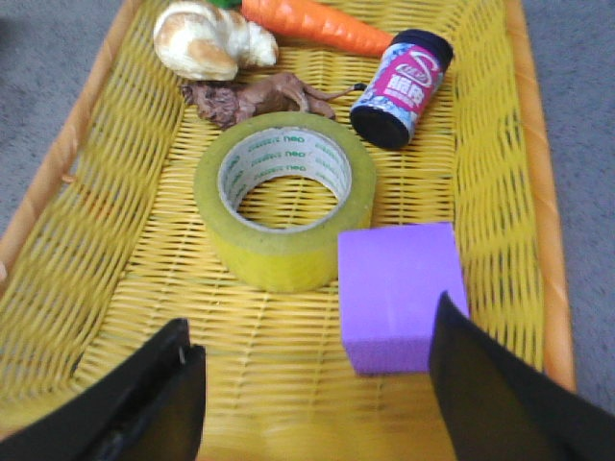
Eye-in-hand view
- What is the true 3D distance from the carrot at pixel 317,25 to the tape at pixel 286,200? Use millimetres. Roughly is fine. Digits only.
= 154
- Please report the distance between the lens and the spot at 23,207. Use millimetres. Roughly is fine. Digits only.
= 268
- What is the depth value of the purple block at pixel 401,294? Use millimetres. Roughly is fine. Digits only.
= 221
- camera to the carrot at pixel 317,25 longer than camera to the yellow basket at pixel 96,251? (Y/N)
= Y
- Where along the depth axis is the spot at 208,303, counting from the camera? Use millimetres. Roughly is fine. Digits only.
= 296
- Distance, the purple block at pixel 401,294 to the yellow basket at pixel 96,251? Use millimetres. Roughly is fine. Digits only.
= 191
